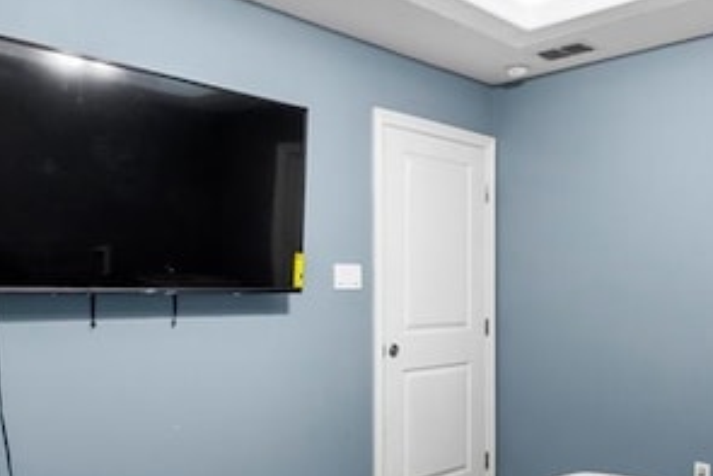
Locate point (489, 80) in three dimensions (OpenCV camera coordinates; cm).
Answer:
(77, -87, 409)

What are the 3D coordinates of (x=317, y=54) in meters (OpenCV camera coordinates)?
(-0.16, -0.81, 3.31)

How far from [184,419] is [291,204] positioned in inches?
37.8

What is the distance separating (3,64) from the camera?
2243 millimetres

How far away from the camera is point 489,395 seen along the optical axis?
3.98 meters

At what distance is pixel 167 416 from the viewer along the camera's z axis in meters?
2.69

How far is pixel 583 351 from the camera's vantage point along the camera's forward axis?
3.64m

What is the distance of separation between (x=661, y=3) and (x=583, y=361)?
1.75m

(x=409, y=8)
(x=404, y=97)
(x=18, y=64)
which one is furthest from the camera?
(x=404, y=97)

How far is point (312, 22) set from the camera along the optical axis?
329 centimetres

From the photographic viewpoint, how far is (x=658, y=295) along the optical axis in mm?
3372

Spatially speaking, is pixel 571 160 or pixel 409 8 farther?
pixel 571 160

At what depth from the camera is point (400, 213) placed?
3.60 metres

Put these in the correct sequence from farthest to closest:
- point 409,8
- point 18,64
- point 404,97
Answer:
point 404,97, point 409,8, point 18,64

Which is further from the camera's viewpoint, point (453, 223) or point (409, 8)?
point (453, 223)

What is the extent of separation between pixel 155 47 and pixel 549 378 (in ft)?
8.25

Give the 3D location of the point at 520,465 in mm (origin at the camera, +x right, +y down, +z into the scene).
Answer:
(935, 1288, 3867)

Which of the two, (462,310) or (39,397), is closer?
(39,397)

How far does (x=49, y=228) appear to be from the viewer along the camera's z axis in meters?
2.32

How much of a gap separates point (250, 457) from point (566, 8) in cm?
239

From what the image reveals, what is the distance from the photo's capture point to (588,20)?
3.19 m

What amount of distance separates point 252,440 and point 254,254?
2.54ft

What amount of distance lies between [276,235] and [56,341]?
926 millimetres
